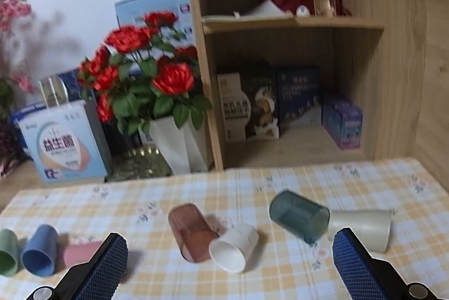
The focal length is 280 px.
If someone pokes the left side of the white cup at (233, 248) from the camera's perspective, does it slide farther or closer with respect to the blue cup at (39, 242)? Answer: farther
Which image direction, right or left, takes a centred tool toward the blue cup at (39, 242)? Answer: left
